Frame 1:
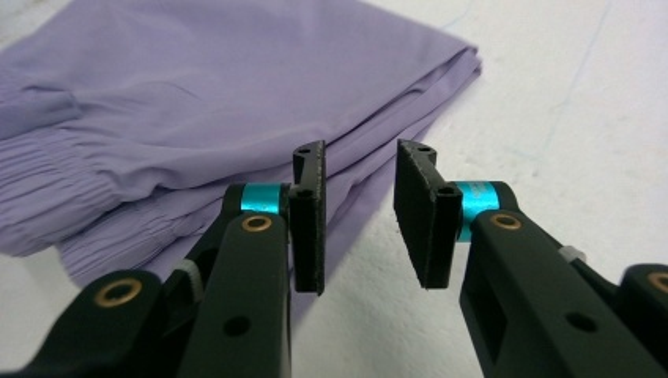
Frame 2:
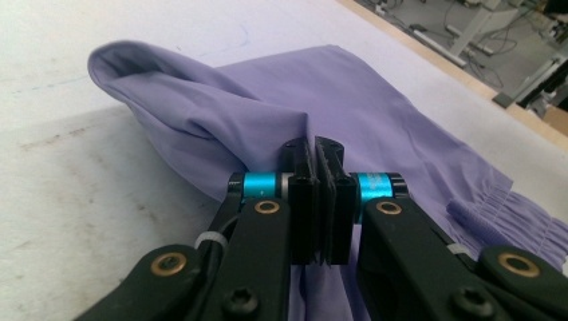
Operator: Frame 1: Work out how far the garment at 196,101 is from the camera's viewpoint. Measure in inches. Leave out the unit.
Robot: 6.8
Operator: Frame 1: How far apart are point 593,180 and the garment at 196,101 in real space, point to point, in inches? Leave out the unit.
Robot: 7.4
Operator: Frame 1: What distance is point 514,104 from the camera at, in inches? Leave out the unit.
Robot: 6.8
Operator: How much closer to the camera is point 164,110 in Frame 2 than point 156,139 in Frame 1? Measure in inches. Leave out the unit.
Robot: 1.5
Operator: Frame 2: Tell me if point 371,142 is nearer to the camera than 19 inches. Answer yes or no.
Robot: yes
